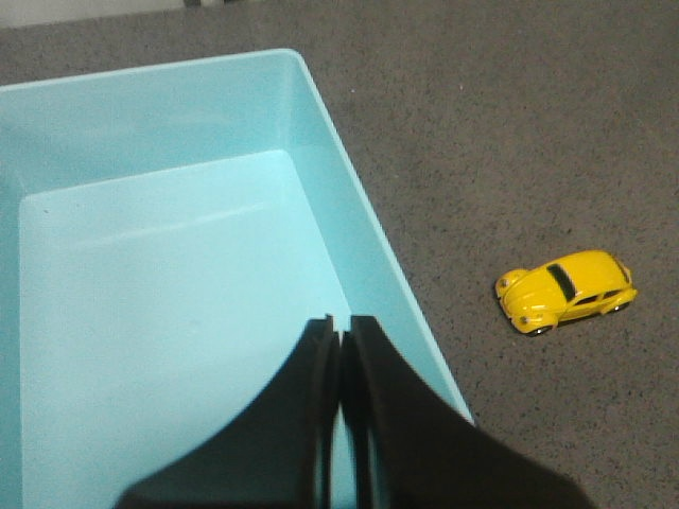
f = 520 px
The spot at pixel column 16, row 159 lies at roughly 39 cm from the camera.
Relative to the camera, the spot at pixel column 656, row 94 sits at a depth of 56 cm.
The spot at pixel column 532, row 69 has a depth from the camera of 57 cm.
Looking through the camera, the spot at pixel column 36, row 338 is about 35 cm away.
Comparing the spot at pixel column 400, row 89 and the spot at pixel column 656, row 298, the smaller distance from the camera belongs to the spot at pixel column 656, row 298.
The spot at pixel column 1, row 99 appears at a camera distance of 35 cm.
